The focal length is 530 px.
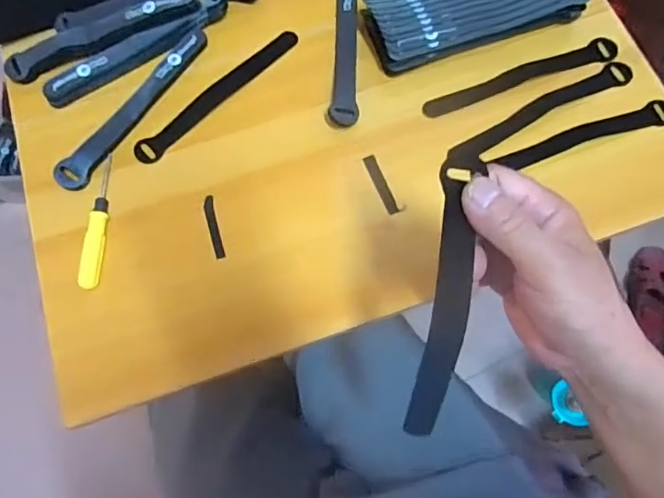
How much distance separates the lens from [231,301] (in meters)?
0.459

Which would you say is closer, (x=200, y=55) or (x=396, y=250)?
(x=396, y=250)

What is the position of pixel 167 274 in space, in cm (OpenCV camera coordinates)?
(-14.4, 2.2, 46.0)

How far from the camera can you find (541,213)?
29.2cm

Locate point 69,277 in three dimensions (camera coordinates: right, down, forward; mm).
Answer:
(-225, 24, 451)

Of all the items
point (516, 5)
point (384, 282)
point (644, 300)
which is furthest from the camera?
point (644, 300)

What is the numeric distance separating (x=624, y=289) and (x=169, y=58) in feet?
2.707

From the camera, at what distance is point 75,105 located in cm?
51.0

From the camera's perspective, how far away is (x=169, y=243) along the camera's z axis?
468 mm

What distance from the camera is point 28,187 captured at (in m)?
0.484

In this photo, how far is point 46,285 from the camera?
1.480 feet

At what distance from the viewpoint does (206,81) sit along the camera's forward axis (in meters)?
0.516

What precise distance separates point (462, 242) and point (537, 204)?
5.0 centimetres

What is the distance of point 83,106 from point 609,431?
20.10 inches

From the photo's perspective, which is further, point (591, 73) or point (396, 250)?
point (591, 73)

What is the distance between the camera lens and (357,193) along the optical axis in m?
0.473

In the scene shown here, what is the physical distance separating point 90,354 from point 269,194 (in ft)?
0.658

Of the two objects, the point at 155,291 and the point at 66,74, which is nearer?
the point at 155,291

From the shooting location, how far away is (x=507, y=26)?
49.9 cm

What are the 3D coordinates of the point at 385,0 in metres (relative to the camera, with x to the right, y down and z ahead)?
(0.050, -0.233, 0.494)

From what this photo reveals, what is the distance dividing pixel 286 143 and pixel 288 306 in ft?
0.513

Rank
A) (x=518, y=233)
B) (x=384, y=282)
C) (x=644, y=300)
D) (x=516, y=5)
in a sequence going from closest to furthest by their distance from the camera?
(x=518, y=233) → (x=384, y=282) → (x=516, y=5) → (x=644, y=300)

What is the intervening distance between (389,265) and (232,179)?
168mm
